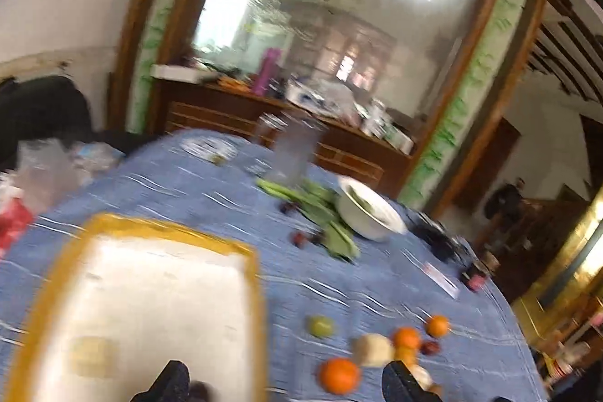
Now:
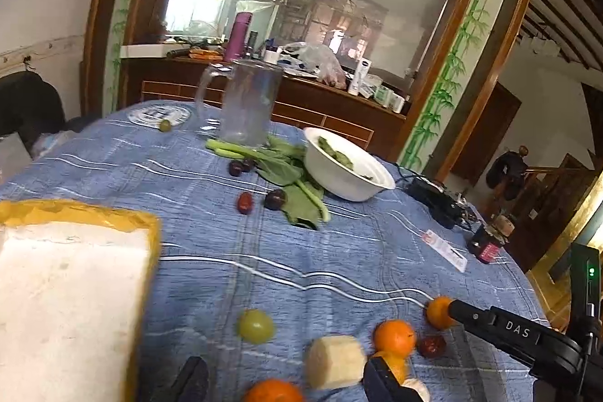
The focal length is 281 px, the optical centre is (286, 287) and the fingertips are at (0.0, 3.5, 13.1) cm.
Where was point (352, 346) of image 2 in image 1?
[384, 341]
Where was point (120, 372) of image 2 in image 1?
[239, 358]
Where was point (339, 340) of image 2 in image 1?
[376, 337]
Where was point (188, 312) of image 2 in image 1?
[276, 316]
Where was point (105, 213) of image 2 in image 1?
[208, 238]
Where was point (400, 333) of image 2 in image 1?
[411, 336]
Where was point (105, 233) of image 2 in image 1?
[206, 253]
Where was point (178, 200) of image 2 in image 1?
[249, 231]
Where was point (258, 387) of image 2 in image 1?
[326, 363]
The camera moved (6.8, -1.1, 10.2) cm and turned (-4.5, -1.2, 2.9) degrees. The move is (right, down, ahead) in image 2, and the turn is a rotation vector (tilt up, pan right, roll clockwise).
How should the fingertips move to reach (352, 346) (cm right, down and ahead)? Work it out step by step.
Match in image 1: (384, 341)
Lens distortion: too large to triangulate
Depth by eye ≈ 18.1 cm
Right of the camera ≈ 4.4 cm
Down from the camera ≈ 4.0 cm
Offset = (right, down, depth) - fingertips = (4.4, 4.0, 18.1) - (0.0, 3.5, 13.1) = (4.4, 0.5, 5.0) cm
Between the fingers? no
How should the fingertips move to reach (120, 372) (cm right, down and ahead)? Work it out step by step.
Match in image 1: (239, 358)
Lens distortion: too large to triangulate
Depth by eye ≈ 15.1 cm
Right of the camera ≈ -10.6 cm
Down from the camera ≈ 5.5 cm
Offset = (right, down, depth) - fingertips = (-10.6, 5.5, 15.1) - (0.0, 3.5, 13.1) = (-10.6, 2.0, 2.0) cm
Between the fingers? no
